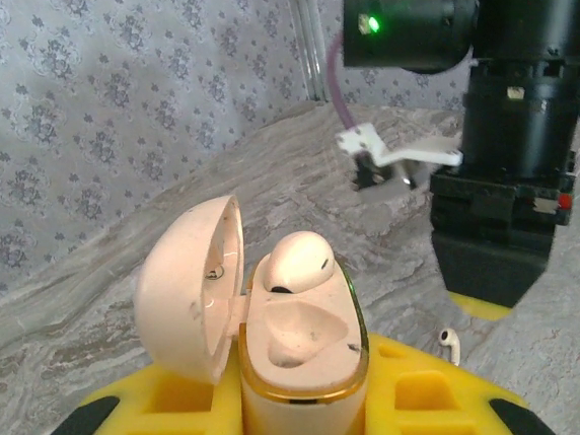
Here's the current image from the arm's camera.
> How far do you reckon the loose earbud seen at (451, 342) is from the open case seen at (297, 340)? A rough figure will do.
approximately 282 mm
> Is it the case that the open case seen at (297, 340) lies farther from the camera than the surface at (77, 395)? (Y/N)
N
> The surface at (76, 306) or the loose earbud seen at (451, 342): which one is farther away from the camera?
the surface at (76, 306)
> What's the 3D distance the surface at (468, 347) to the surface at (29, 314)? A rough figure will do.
approximately 471 mm
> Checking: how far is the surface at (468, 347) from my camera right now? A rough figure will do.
approximately 311 mm
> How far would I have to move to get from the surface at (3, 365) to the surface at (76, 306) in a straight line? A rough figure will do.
approximately 84 mm
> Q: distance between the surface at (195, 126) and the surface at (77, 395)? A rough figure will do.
approximately 469 mm
